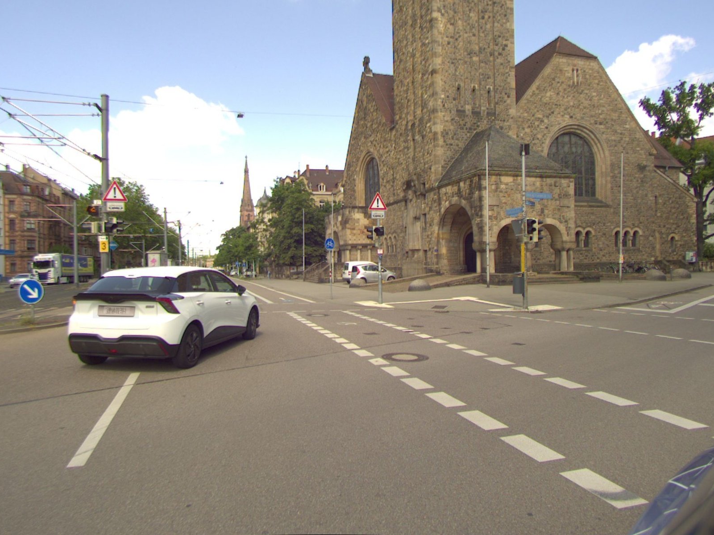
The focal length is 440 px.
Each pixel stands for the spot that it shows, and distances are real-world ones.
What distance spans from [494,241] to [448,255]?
5398 millimetres

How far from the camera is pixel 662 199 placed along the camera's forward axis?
43.3 metres

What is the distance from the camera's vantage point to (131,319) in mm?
5893

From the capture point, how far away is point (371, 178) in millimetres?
46434

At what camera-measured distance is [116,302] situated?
5.96 m

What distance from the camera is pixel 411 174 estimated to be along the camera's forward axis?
3615 cm

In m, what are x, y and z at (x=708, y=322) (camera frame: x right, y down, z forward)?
(8.64, 1.30, 11.57)

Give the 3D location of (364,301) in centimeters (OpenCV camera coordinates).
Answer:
(29, 143, 1943)

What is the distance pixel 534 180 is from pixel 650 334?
20.7 meters

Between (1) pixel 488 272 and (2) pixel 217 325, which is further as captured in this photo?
(1) pixel 488 272

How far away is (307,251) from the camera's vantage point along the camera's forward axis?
53.4m

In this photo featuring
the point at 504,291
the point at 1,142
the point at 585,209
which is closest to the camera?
the point at 1,142

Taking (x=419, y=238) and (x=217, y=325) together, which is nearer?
(x=217, y=325)

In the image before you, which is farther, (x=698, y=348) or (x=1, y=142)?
(x=1, y=142)

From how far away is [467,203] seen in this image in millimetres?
28833

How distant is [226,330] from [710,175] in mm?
69589

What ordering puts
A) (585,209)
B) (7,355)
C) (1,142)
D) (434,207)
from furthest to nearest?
(585,209) → (434,207) → (1,142) → (7,355)

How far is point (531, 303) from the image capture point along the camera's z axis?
1751 centimetres

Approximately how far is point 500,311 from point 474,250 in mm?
19339

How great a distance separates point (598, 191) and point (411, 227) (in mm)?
17895

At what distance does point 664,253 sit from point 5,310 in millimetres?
50004

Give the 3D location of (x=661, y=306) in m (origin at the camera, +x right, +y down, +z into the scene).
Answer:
(10.51, 1.28, 16.12)

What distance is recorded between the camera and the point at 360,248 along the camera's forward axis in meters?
41.6
